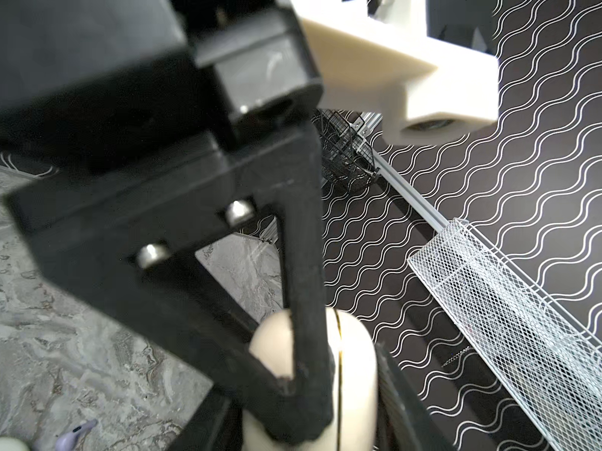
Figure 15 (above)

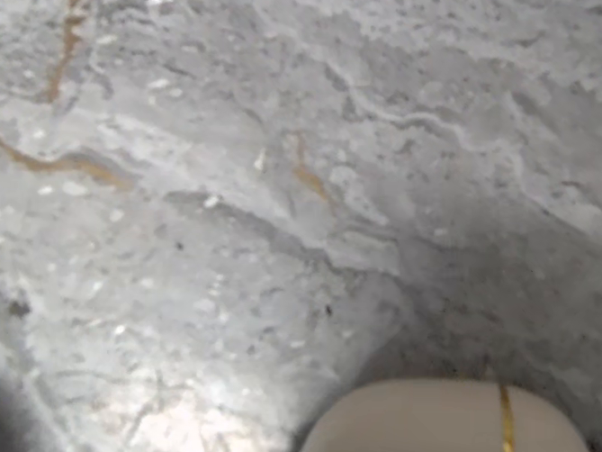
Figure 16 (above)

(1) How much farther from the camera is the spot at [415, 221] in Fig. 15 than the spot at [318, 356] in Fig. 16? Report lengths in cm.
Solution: 48.3 cm
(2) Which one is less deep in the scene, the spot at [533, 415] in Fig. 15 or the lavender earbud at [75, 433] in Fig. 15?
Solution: the lavender earbud at [75, 433] in Fig. 15
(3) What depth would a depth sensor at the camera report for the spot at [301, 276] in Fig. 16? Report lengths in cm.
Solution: 10.1 cm
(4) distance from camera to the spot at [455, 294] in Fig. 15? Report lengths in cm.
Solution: 38.3 cm
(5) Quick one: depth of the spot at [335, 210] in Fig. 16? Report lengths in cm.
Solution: 9.9 cm
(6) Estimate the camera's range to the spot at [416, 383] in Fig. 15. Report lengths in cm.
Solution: 51.4 cm
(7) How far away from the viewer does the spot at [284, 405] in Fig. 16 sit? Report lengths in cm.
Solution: 10.4 cm
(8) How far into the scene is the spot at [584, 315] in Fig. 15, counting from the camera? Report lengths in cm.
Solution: 39.0 cm
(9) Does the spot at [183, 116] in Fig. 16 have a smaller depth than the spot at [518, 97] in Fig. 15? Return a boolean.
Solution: true
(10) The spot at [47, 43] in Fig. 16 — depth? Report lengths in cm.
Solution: 10.7 cm
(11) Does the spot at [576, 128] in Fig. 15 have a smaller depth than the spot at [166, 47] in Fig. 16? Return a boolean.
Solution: false
